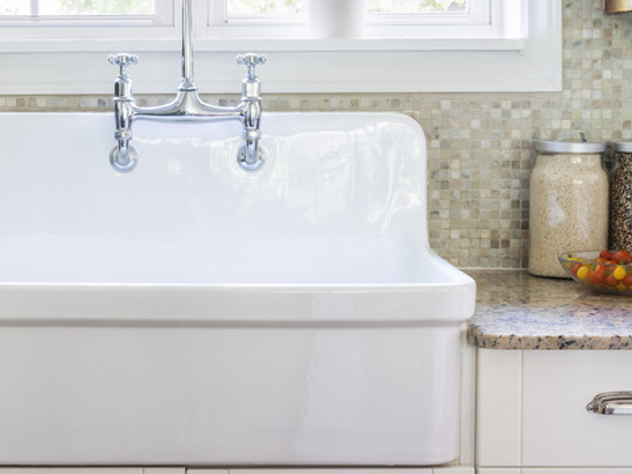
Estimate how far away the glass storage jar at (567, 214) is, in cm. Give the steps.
Opposite edges: (567, 141), (566, 278)
True size ~ 25.0 cm
Apparent size = sqrt((567 - 566)**2 + (278 - 141)**2) = 137 px
Focal length ~ 1030 px
Distance from the camera = focal length * true size / apparent size = 1030 * 25.0 / 137 = 188.0 cm
